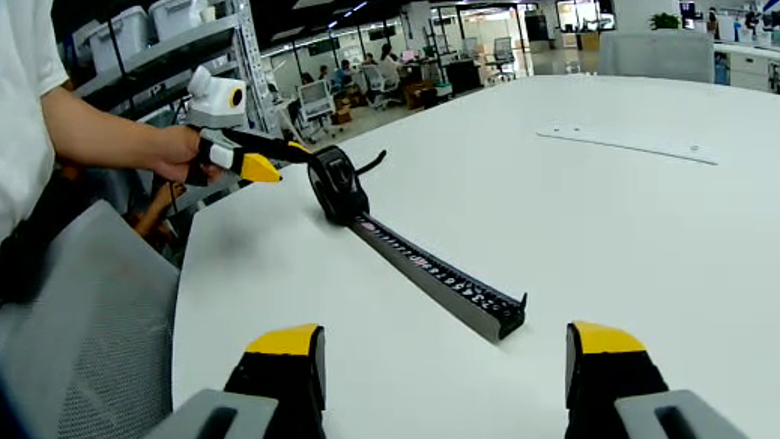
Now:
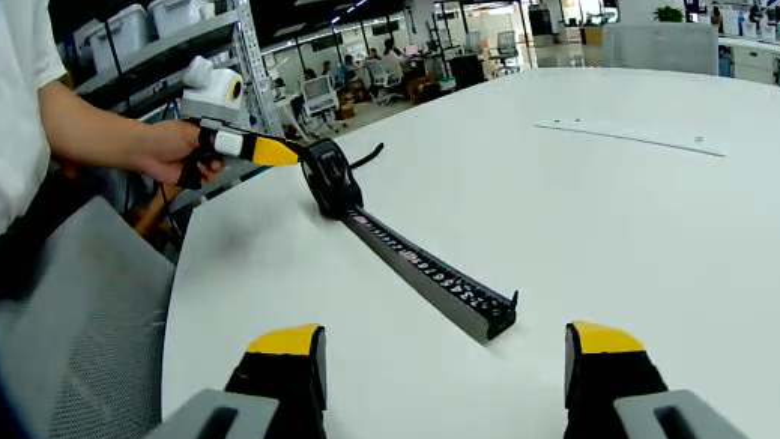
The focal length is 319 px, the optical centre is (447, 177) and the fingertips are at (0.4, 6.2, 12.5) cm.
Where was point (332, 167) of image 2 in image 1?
[340, 174]
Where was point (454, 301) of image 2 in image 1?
[466, 303]
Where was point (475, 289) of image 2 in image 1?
[485, 292]
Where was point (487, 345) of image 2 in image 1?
[499, 344]
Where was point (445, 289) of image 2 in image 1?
[457, 292]
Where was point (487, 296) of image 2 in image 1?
[497, 299]
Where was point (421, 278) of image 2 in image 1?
[432, 282]
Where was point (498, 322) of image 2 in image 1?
[508, 323]
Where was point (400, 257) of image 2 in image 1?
[410, 262]
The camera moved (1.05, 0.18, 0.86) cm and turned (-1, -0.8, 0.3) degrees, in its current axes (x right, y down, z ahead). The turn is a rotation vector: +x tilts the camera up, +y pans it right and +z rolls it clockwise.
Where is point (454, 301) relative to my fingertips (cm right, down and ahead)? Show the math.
Same point in image 1: (466, 303)
Lens distortion: small
Corrected for the turn = (466, 303) rotated by (1, 0.8, -0.3) degrees = (471, 297)
Disparity in x = 471 - 454 = 17 px
Pixels from centre = 471 - 447 = 24 px
Depth = (focal length * move right - pixels from centre * move ahead) / disparity = (319 * 1.05 - 24 * 0.86) / 17 = (334.95 - 20.64) / 17 = 314.31 / 17 = 18.5 cm
Right of the camera ≈ 0.4 cm
Down from the camera ≈ 7.6 cm
Offset = (right, down, depth) - fingertips = (0.4, 7.6, 18.5) - (0.4, 6.2, 12.5) = (0.0, 1.4, 6.0) cm
Is that point where the fingertips would close? no
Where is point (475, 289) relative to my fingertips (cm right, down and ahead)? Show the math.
Same point in image 1: (485, 292)
Lens distortion: small
Corrected for the turn = (485, 292) rotated by (1, 0.8, -0.3) degrees = (490, 286)
Disparity in x = 490 - 475 = 15 px
Pixels from centre = 490 - 447 = 43 px
Depth = (focal length * move right - pixels from centre * move ahead) / disparity = (319 * 1.05 - 43 * 0.86) / 15 = (334.95 - 36.98) / 15 = 297.97 / 15 = 19.9 cm
Right of the camera ≈ 1.8 cm
Down from the camera ≈ 7.3 cm
Offset = (right, down, depth) - fingertips = (1.8, 7.3, 19.9) - (0.4, 6.2, 12.5) = (1.4, 1.1, 7.4) cm
Is that point where the fingertips would close? no
